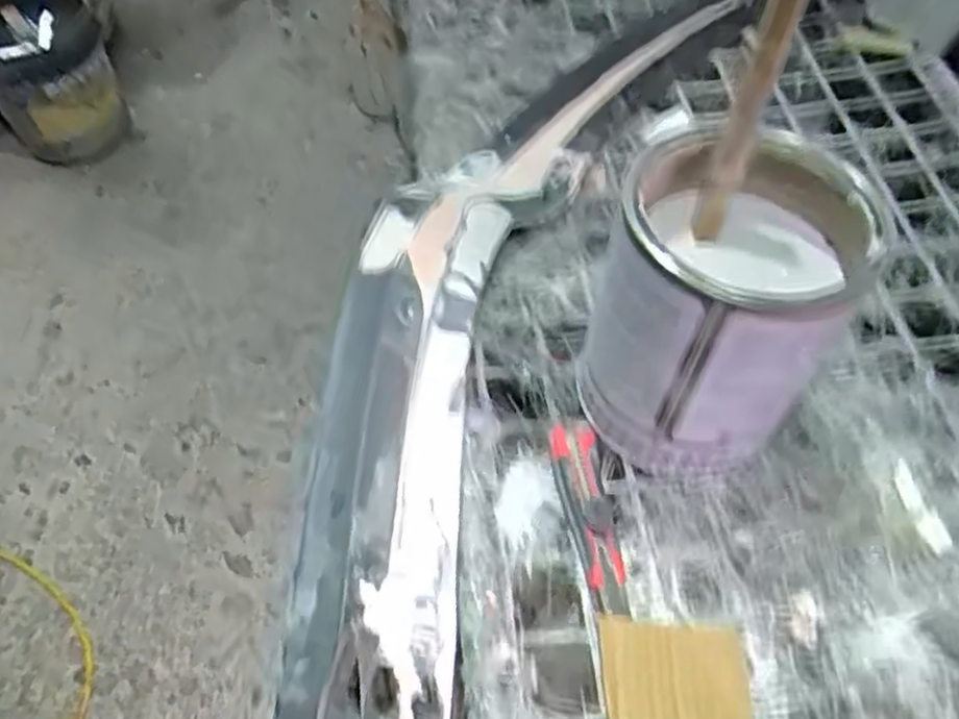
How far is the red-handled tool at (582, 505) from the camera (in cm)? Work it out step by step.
Edges: (563, 422), (602, 585)
True span parallel to the image plane ≈ 12.5 cm
Span in the image = √((602 − 563)² + (585 − 422)²) = 168 px
Focal length ≈ 750 px
Distance from the camera = focal length × true span / span in the image = 750 × 12.5 / 168 = 55.8 cm
